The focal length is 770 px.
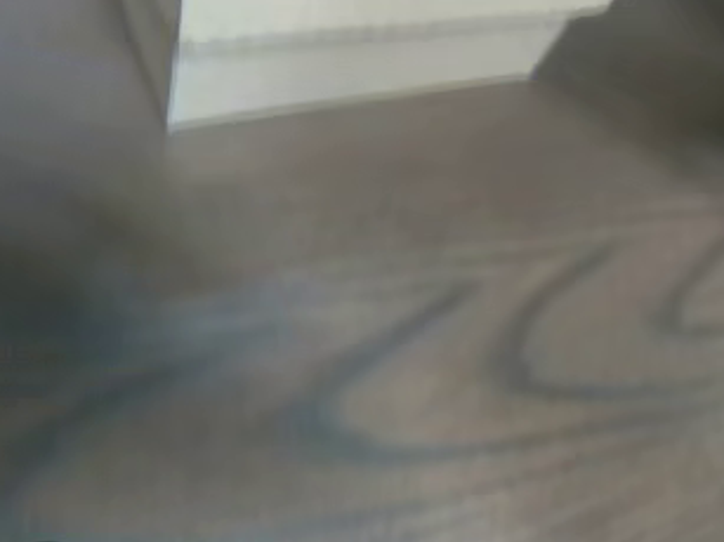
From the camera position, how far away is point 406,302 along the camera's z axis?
333 mm

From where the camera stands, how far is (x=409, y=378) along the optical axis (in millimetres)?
319

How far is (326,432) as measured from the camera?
0.300m

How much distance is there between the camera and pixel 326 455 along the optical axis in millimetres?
296

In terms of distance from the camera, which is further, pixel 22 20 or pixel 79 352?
pixel 22 20

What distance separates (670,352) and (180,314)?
0.756 feet

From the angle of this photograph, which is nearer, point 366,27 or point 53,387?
point 53,387

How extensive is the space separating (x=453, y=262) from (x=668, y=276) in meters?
0.120

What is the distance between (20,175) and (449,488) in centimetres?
20.8

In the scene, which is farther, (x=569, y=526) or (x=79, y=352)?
(x=569, y=526)

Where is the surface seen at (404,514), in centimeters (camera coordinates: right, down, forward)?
(1.7, 9.6, 29.5)

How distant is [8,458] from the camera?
26.7 cm

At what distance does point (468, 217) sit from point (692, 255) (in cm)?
12.9

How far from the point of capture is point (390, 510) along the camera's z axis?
295mm

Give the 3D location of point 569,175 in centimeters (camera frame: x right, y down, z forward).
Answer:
(10.7, -4.9, 38.9)

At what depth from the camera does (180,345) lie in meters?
0.299

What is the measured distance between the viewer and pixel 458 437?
0.315 m

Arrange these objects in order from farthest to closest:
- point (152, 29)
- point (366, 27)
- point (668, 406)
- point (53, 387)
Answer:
point (668, 406)
point (152, 29)
point (366, 27)
point (53, 387)

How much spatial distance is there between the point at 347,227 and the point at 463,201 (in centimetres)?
6.0

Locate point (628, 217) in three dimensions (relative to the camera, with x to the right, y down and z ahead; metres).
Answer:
(0.139, -0.028, 0.389)

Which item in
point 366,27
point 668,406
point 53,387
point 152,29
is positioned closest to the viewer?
point 53,387

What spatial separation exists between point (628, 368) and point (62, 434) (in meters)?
0.244

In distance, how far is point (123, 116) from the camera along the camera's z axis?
1.087ft
